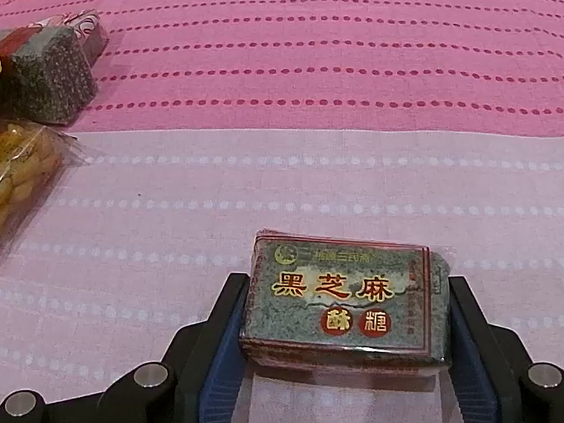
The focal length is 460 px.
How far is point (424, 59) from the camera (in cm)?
19.5
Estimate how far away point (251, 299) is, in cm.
10.2
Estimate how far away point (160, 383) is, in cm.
7.2
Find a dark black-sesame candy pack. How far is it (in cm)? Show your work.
Location: (348, 300)
Opposite edges: (248, 298), (448, 317)
Size in the image = sqrt((448 - 248)**2 + (317 - 298)**2) = 201 px
Real size ~ 4.6 cm
Distance from the camera = focal length * real size / size in the image = 460 * 4.6 / 201 = 10.5 cm
